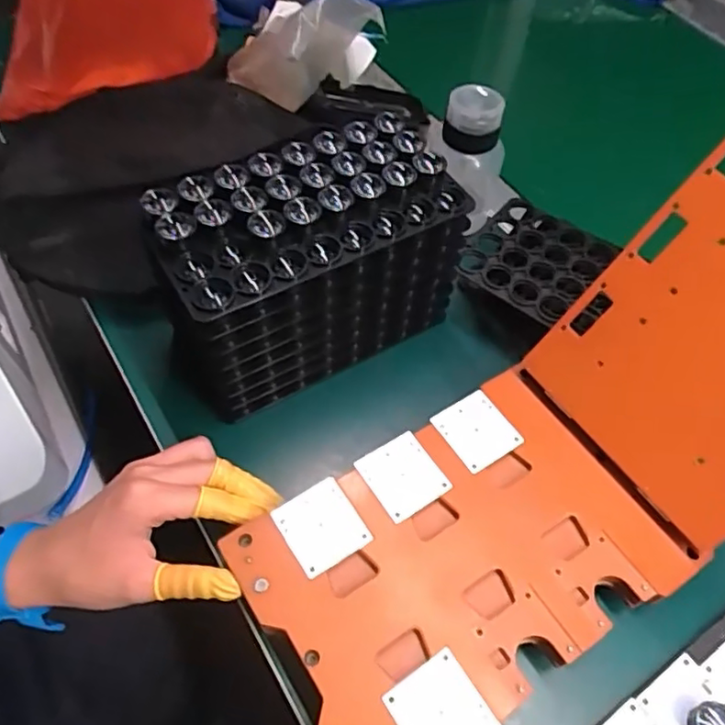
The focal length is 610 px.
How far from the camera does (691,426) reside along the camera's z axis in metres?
0.355

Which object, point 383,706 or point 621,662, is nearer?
point 383,706

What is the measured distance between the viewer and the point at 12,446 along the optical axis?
53.5 cm

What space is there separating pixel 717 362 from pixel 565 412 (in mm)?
95

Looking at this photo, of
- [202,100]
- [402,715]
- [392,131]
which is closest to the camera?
[402,715]

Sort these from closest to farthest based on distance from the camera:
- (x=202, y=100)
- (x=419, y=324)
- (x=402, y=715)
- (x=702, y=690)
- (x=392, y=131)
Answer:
(x=402, y=715), (x=702, y=690), (x=392, y=131), (x=419, y=324), (x=202, y=100)

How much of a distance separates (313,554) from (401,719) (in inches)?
3.85

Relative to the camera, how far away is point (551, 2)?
0.865 metres

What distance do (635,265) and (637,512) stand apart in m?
0.151

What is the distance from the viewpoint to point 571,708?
1.110 feet

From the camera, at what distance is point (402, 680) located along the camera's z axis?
0.320 meters

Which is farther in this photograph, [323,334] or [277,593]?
[323,334]

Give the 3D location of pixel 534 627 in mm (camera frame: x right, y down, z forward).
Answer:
(97, 149, 337)

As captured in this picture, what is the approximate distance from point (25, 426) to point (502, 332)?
417 mm

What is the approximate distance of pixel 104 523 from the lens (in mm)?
355

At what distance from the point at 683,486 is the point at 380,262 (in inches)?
8.99

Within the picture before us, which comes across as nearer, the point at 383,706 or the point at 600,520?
the point at 383,706

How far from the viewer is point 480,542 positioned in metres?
0.363

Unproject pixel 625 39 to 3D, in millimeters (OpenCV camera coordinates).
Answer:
(370, -454, 867)

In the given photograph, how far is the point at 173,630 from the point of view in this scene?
22.05 inches

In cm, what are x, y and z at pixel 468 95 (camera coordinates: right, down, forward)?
(8.1, -20.4, 47.3)

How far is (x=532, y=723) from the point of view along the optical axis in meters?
0.335

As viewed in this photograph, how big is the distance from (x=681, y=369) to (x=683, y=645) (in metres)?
0.165
